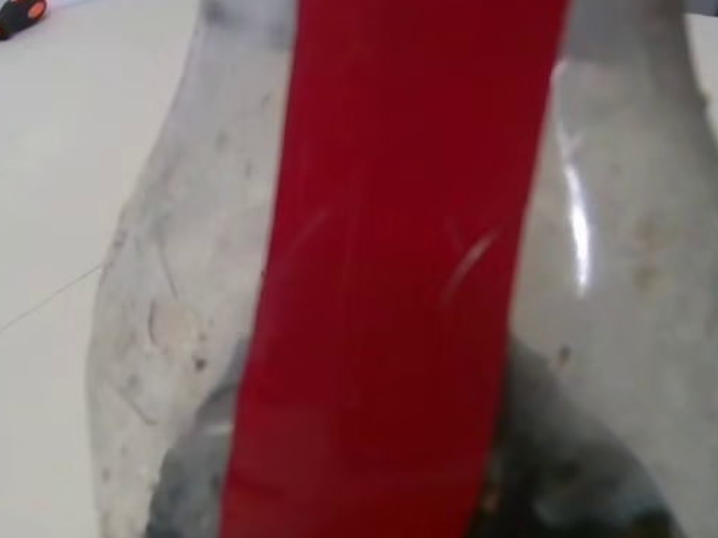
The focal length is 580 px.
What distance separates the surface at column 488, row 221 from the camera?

13.0 cm.

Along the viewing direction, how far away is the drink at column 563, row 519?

8.2 cm.

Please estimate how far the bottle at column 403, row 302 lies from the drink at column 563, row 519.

4.4 cm.

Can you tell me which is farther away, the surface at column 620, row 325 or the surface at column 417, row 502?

The surface at column 620, row 325.

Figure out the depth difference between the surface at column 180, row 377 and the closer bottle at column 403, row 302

9.1 cm.

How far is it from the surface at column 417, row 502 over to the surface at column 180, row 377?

13.6 cm.

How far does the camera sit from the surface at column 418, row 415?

9.0 cm.

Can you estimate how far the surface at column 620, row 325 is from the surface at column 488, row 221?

3.8 cm.

